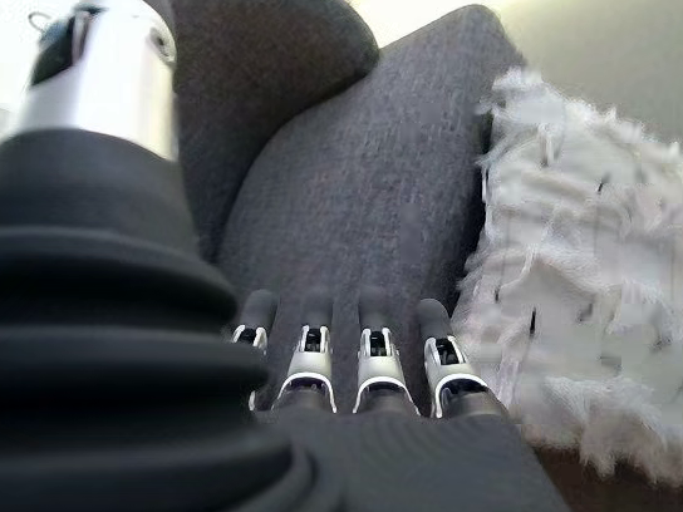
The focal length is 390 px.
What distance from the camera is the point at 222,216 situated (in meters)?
0.846

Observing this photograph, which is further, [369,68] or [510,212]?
[369,68]

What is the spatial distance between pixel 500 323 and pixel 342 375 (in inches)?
6.80

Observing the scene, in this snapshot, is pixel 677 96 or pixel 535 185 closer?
pixel 535 185

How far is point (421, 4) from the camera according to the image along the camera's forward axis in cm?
120.5

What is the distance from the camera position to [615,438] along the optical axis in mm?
402

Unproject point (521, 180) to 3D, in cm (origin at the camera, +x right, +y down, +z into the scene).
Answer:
(19.1, -8.2, 42.1)

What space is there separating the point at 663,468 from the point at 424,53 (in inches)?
21.66

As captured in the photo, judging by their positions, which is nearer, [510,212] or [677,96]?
[510,212]

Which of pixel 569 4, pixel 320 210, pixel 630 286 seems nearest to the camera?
pixel 630 286

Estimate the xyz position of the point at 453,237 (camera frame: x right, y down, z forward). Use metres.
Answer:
(0.126, -0.021, 0.447)

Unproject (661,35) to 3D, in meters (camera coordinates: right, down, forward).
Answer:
(0.556, -0.386, 0.682)

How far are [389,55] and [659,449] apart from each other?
0.574 metres

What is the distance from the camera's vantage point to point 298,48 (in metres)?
0.637

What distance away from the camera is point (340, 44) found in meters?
0.610

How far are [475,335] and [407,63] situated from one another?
387mm

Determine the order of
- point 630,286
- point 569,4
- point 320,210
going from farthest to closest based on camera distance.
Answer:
point 569,4 → point 320,210 → point 630,286

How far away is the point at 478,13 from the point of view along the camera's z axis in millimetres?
497

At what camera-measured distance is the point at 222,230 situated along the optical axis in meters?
0.832

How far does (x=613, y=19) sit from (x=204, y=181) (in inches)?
34.37

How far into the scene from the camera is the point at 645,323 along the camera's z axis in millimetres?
370

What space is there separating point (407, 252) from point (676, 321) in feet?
0.798

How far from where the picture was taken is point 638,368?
374 millimetres
